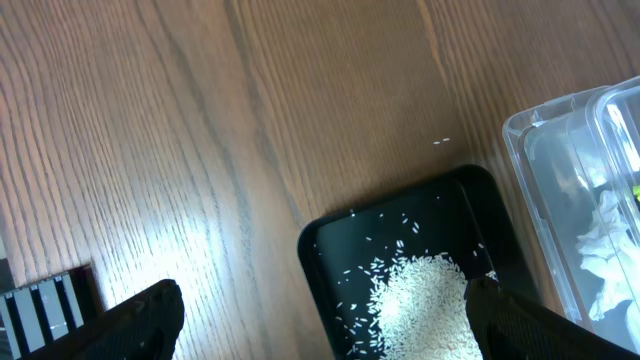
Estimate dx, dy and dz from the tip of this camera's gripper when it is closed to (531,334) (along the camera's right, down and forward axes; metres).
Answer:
(0.045, -0.001, -0.027)

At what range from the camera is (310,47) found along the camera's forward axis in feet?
1.076

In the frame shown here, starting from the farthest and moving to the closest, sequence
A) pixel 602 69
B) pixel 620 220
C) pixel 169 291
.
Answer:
pixel 602 69, pixel 620 220, pixel 169 291

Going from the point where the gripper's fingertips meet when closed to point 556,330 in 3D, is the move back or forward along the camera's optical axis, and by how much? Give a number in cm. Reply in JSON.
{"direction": "back", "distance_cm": 3.3}

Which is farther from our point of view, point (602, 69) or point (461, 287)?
point (602, 69)

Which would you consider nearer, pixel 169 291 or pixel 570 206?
pixel 169 291

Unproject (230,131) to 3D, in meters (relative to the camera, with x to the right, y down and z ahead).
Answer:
(-0.089, -0.048, 0.317)

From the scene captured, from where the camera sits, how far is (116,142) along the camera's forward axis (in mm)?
309

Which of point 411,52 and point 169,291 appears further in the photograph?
point 411,52

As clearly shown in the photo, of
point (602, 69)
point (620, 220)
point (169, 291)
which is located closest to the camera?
point (169, 291)

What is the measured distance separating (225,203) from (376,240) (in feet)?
0.491

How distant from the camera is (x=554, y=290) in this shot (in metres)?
0.324

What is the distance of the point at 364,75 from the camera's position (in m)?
0.329

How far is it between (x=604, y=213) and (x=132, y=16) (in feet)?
1.607

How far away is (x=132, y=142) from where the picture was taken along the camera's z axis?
1.018ft

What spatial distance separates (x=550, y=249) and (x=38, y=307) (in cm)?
48.8

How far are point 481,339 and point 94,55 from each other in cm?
38.7

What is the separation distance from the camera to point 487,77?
1.105 ft

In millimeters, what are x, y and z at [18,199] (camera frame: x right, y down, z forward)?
(-283, 17, 300)

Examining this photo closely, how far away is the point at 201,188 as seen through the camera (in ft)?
1.020

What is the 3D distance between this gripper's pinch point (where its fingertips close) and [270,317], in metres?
0.236

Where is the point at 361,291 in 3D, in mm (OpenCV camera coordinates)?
(38, 106, 310)

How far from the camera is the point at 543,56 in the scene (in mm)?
343

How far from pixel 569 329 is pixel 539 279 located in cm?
31.9

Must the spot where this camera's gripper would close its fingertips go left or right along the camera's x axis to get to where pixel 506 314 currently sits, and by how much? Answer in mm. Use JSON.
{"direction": "right", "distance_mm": 45}

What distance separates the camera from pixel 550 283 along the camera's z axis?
0.324 meters

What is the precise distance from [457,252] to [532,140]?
0.440ft
